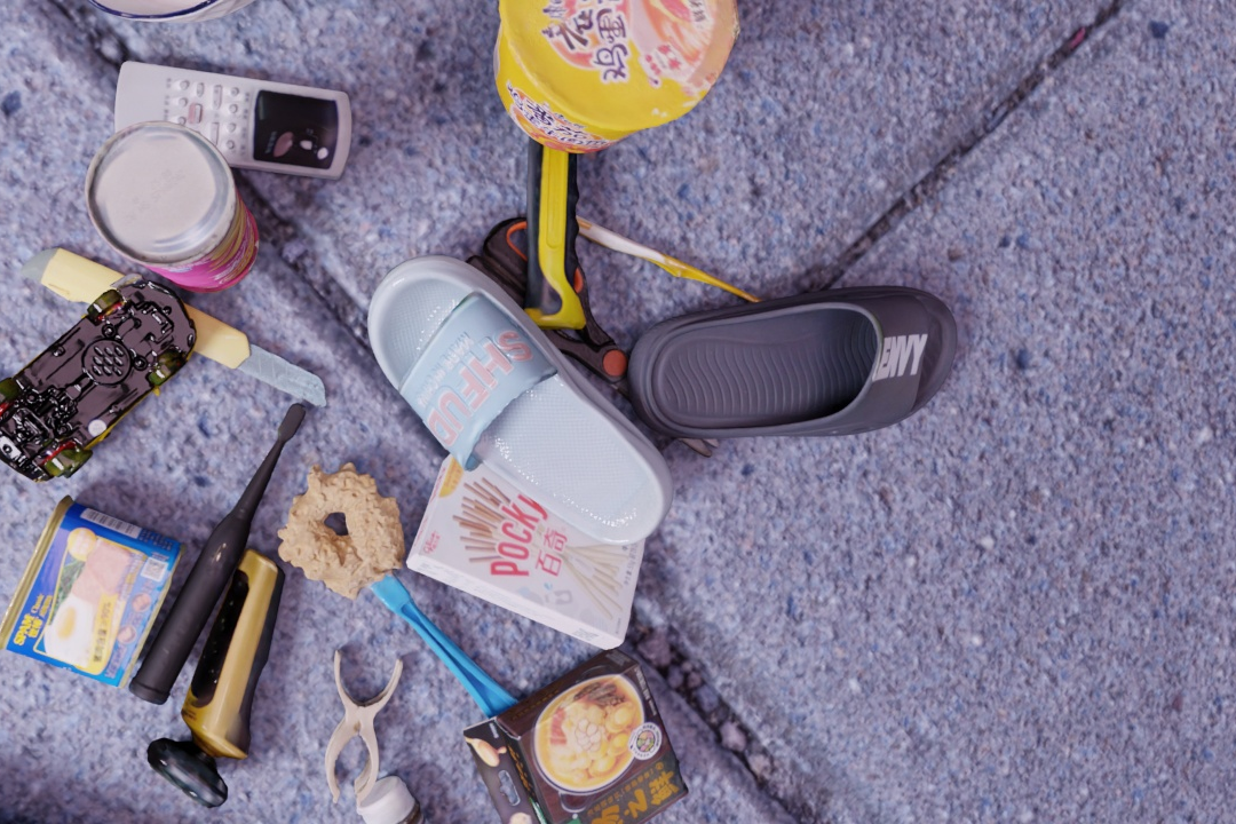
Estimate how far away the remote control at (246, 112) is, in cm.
68.8
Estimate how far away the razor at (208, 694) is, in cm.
69.4
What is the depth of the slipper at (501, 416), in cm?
68.7
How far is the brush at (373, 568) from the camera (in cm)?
72.8
